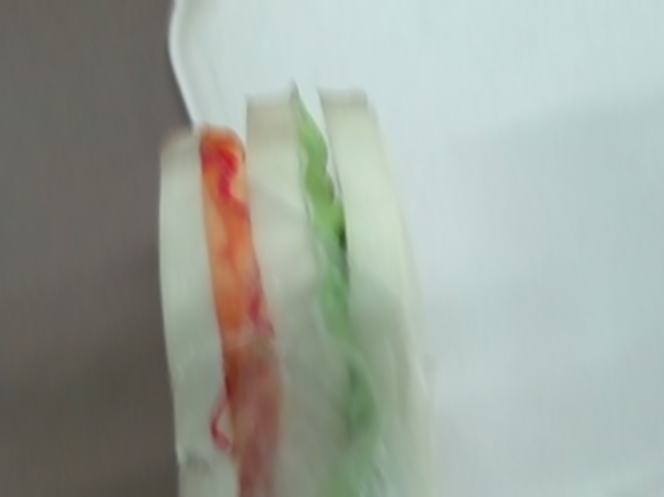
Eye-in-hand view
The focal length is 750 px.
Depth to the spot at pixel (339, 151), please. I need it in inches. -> 6.5 inches
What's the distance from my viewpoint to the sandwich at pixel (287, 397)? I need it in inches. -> 4.8 inches
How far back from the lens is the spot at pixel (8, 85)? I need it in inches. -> 11.8 inches
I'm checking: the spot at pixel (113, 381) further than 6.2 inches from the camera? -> yes
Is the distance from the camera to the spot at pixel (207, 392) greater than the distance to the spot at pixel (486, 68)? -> no
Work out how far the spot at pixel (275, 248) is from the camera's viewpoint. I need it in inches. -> 5.6 inches
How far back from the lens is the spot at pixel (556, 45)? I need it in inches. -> 11.1 inches
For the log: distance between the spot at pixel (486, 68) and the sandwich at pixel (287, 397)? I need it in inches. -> 7.7 inches
